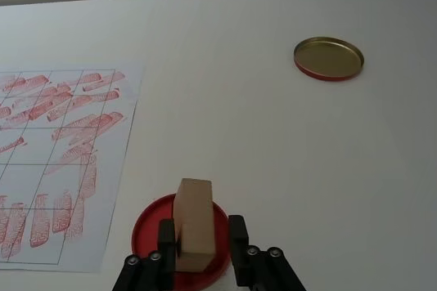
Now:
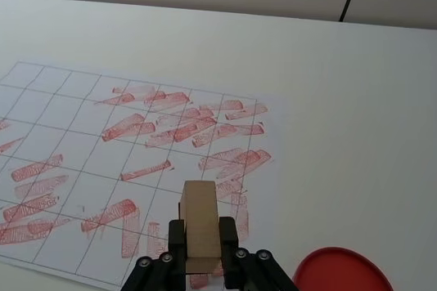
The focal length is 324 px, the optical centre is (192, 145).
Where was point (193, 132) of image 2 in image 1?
[49, 108]
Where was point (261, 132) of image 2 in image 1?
[116, 97]
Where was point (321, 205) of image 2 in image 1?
[168, 150]
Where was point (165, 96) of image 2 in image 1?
[25, 81]
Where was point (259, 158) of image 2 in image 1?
[111, 119]
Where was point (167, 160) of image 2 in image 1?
[20, 137]
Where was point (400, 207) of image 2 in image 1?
[244, 137]
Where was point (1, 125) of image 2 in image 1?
out of view
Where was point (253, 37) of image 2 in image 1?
[116, 16]
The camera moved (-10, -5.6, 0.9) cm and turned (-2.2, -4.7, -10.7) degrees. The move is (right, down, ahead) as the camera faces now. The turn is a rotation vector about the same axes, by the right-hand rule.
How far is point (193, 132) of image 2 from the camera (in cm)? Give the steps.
Same point in image 1: (49, 108)
Lens distortion: small
With the camera's turn undone = (49, 108) rotated by (2.2, 4.7, 10.7) degrees = (89, 74)
Disparity in x = 89 - 193 = -104 px
Pixels from centre = 89 - 192 = -103 px
Depth = (focal length × move right - pixels from centre × move ahead) / disparity = (324 × (-10) - (-103) × 0.9) / (-104) = (-3240 - (-92.7)) / (-104) = -3147.3 / (-104) = 30.3 cm
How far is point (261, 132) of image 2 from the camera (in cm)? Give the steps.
Same point in image 1: (116, 97)
Lens distortion: small
With the camera's turn undone = (116, 97) rotated by (2.2, 4.7, 10.7) degrees = (154, 74)
Disparity in x = 154 - 261 = -107 px
Pixels from centre = 154 - 192 = -38 px
Depth = (focal length × move right - pixels from centre × move ahead) / disparity = (324 × (-10) - (-38) × 0.9) / (-107) = (-3240 - (-34.2)) / (-107) = -3205.8 / (-107) = 30.0 cm
